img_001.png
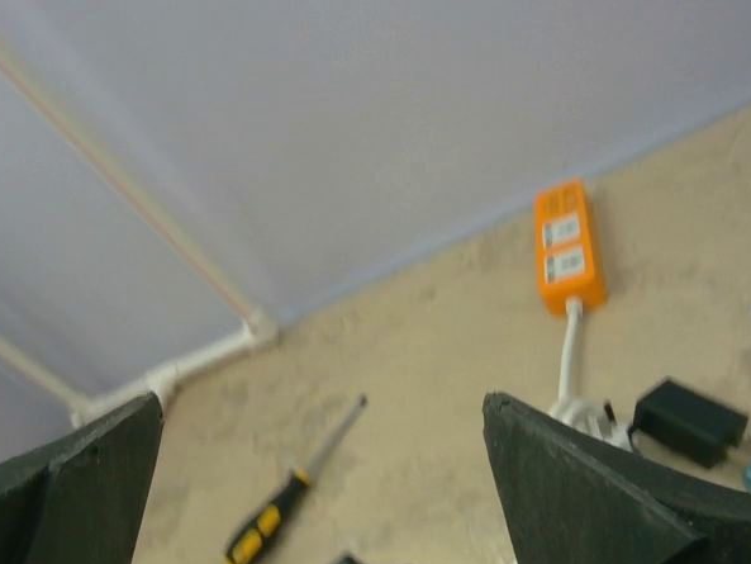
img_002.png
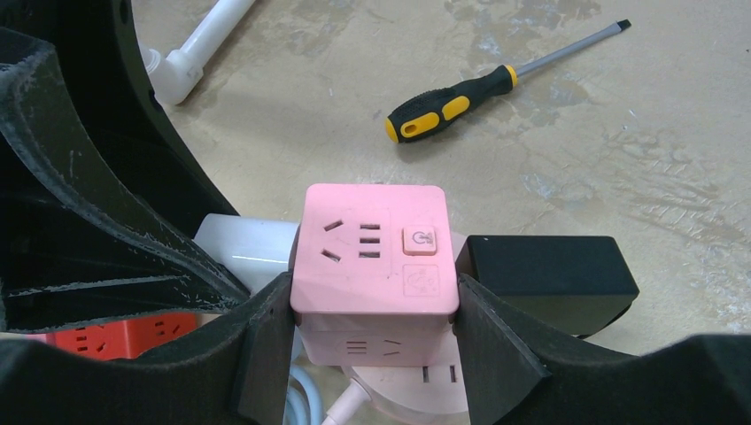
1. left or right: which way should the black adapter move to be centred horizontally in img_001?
left
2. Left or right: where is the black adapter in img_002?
right
